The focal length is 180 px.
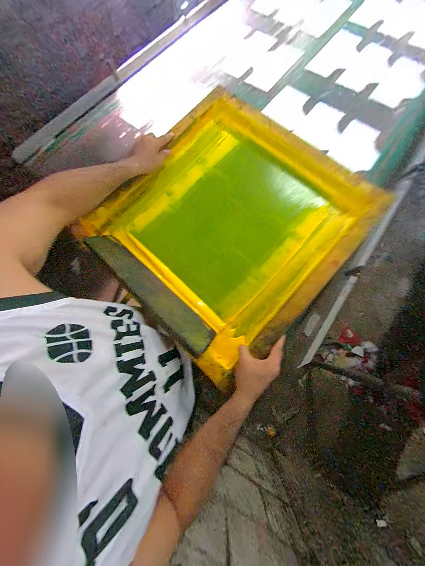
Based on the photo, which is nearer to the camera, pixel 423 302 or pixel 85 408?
pixel 85 408

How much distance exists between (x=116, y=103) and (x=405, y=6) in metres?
1.87

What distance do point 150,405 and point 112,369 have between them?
0.09 m

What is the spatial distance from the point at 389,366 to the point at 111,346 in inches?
36.98

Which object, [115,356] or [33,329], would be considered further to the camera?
[115,356]

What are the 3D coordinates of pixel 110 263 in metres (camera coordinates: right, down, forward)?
(-0.248, -0.048, 0.438)

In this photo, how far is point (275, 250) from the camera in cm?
51.2

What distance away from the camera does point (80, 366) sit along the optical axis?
0.671 ft

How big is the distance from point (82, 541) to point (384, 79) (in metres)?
1.70

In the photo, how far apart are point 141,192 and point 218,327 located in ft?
1.56

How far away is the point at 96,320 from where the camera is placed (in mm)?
262

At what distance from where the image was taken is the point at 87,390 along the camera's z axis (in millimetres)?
197

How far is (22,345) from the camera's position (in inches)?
6.76

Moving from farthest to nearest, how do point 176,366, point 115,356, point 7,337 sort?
1. point 176,366
2. point 115,356
3. point 7,337

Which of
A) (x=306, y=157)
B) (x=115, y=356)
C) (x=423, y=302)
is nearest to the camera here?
(x=115, y=356)

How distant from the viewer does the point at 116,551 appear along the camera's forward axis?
0.530 feet

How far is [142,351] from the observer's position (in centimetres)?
32.4

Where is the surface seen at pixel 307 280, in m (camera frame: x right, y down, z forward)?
(0.240, -0.005, 0.451)

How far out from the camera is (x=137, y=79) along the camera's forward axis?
911mm

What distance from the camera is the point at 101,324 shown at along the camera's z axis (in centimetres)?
26.5

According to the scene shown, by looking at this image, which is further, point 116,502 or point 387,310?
point 387,310

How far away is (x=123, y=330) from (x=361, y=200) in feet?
2.22

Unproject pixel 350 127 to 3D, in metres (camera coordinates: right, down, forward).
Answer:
(0.602, -0.677, 0.782)
